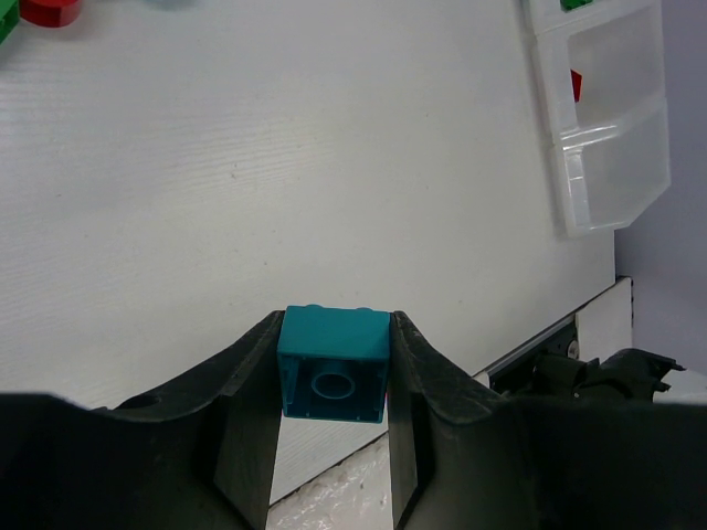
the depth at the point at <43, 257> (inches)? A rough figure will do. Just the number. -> 10
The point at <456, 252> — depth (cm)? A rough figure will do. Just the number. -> 45
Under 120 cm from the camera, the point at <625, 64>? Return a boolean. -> true
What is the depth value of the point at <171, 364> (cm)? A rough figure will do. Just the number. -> 29
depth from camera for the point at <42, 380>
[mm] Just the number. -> 248
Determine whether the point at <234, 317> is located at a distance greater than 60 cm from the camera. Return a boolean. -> false
